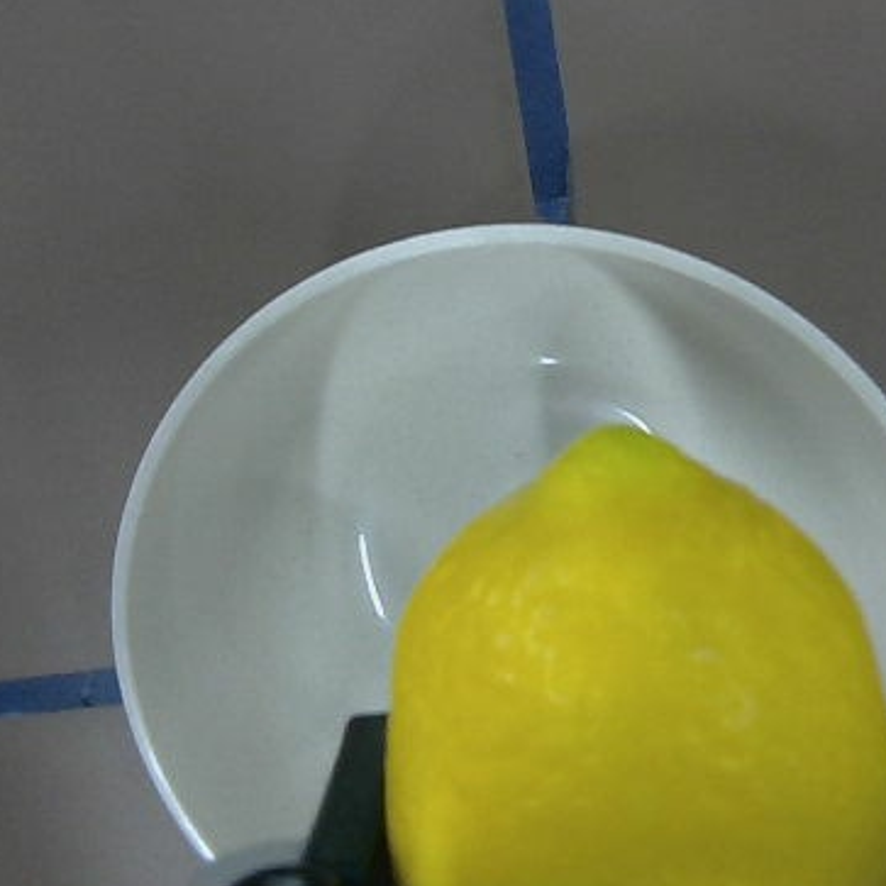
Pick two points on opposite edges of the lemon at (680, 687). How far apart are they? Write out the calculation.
True span ≈ 5.4 cm
Edge pixels: (394, 687), (882, 687)
Span in pixels = 882 − 394 = 488 px
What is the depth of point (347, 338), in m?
0.219
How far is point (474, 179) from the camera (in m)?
0.249
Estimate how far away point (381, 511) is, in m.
0.255
